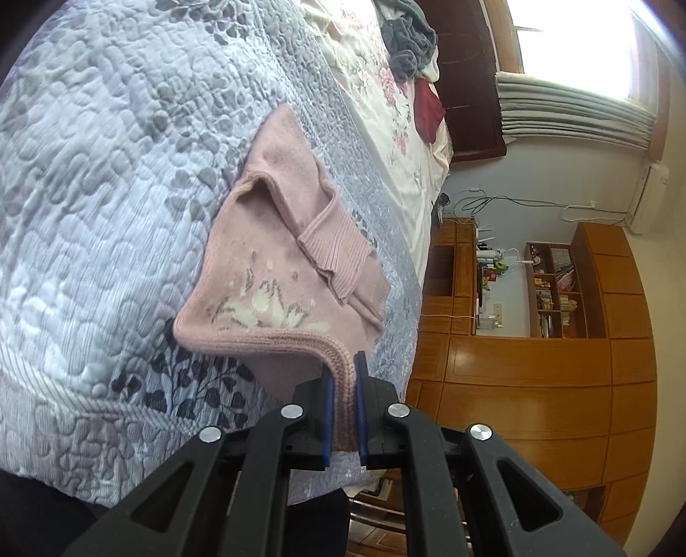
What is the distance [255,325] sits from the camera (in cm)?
29.7

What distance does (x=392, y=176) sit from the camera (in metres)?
0.805

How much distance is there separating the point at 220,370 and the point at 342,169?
464 millimetres

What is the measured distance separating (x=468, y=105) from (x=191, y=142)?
1869 millimetres

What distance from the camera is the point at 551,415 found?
1.199 meters

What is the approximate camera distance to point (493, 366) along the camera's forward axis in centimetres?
159.1

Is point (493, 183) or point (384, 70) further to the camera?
point (493, 183)

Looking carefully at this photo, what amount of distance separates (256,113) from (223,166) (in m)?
0.117

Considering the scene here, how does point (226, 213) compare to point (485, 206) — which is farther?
point (485, 206)

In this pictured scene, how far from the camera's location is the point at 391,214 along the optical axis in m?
0.762

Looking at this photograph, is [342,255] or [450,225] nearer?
[342,255]

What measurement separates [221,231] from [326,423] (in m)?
0.228

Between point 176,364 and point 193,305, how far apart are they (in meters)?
0.060

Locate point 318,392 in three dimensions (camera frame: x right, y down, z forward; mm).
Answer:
(-9, 41, 91)

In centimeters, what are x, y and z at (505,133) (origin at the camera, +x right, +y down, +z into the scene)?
(117.8, -107.4, 146.8)

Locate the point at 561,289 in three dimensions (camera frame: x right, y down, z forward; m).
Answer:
(2.149, 0.080, 1.978)

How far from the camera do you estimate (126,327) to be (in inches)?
5.72

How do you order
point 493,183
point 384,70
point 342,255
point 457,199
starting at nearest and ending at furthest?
1. point 342,255
2. point 384,70
3. point 493,183
4. point 457,199

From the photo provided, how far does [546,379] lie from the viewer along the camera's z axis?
1.353m

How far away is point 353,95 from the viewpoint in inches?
22.10

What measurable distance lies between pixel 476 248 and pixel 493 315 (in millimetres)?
695

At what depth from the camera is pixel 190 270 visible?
0.684ft

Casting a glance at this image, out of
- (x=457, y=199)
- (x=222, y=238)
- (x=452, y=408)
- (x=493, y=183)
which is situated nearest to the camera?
(x=222, y=238)
